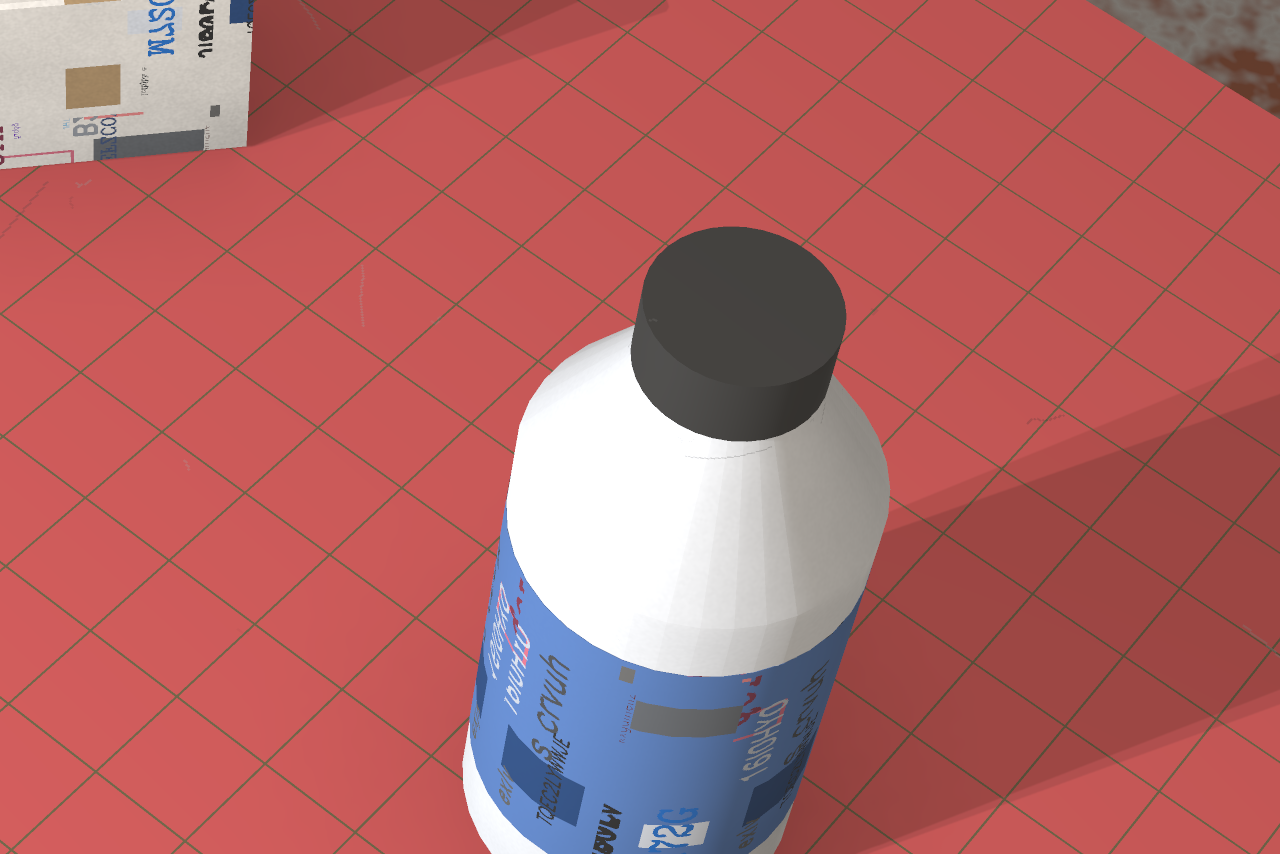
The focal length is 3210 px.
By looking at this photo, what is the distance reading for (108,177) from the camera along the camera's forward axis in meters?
0.638

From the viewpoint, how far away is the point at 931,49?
2.264ft

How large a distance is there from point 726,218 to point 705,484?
0.620 feet

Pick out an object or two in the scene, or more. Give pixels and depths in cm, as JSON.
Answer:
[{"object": "bottle", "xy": [677, 566], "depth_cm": 47.6}]

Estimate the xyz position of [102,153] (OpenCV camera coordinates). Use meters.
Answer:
(-0.107, -0.054, 0.638)

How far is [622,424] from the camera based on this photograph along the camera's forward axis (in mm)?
475

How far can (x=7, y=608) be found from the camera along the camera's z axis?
575 millimetres

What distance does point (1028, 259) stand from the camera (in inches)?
25.87

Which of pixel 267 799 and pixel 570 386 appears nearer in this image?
pixel 570 386

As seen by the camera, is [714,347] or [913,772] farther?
[913,772]

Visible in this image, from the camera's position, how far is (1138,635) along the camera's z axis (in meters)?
0.604

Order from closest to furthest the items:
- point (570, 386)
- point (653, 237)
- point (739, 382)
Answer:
point (739, 382) → point (570, 386) → point (653, 237)

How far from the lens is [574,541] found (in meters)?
0.481

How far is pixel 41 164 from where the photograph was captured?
636 millimetres

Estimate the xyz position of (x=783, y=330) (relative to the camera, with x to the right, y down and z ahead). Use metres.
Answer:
(0.021, -0.014, 0.463)

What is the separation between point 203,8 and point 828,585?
0.199 m

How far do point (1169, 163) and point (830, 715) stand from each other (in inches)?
6.43
